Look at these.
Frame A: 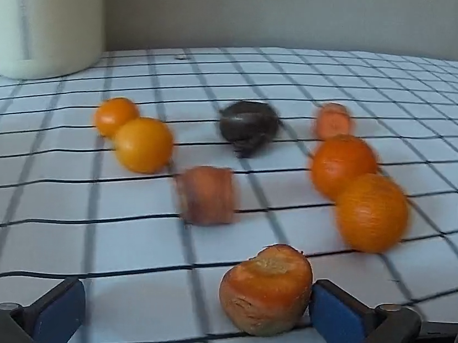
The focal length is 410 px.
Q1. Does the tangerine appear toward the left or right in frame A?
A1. right

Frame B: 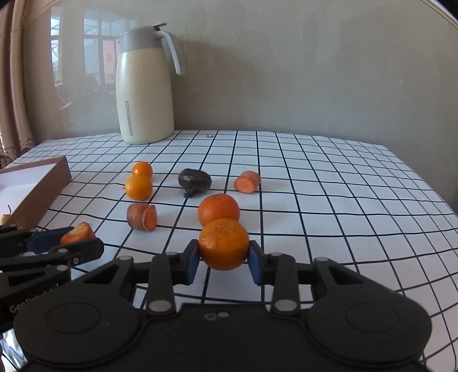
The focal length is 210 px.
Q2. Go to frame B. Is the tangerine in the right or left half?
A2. left

